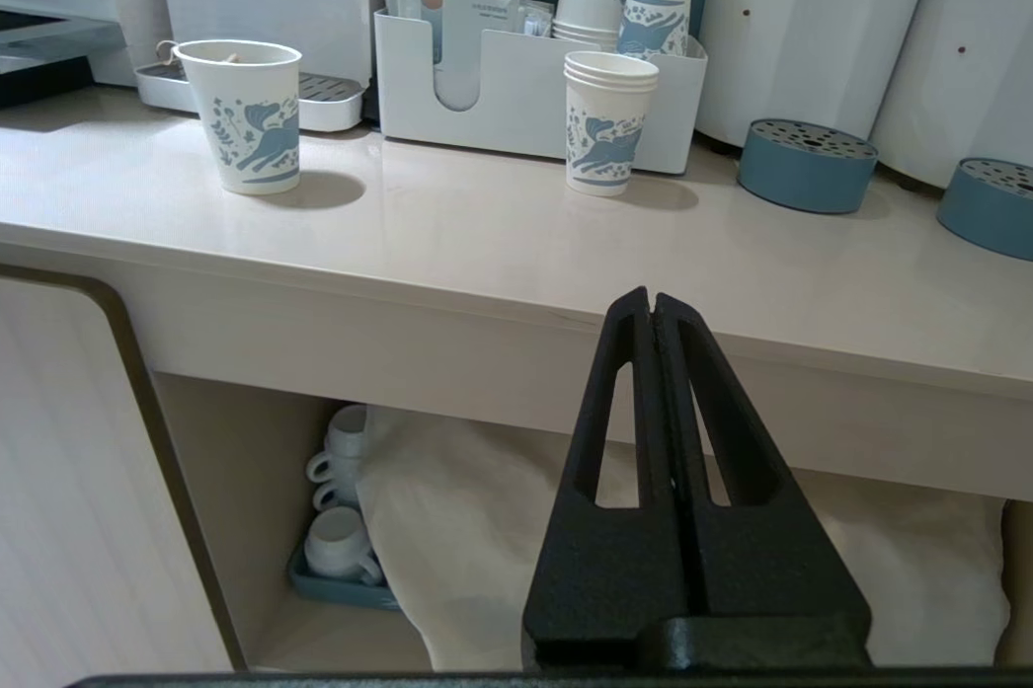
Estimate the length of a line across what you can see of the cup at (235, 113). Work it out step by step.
Physical span: about 10.5 cm
Opposite edges: (234, 191), (237, 40)
Apparent span = sqrt((237 - 234)^2 + (191 - 40)^2) = 151 px
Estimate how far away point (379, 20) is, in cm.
52.3
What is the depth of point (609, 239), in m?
0.467
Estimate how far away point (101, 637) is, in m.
0.618
